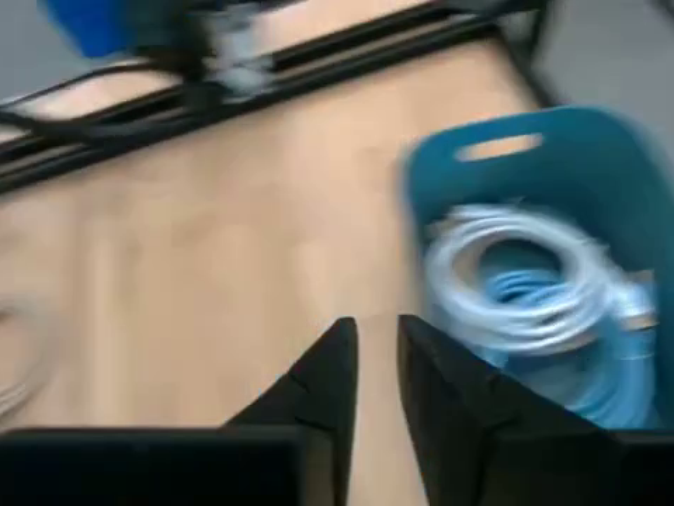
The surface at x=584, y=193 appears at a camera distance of 40.2 cm.
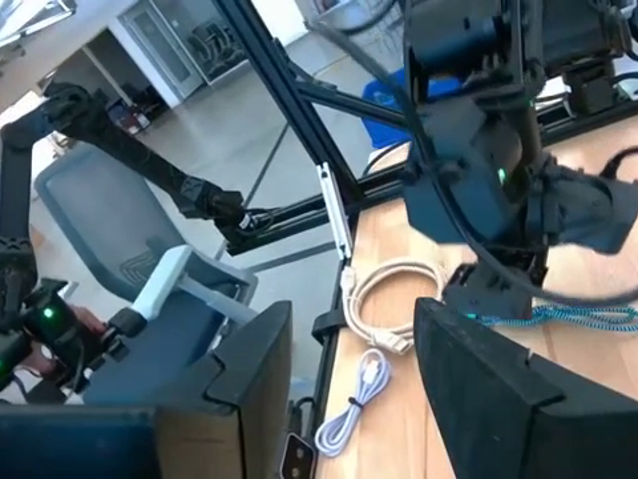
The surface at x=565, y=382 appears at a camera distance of 6.4 cm.
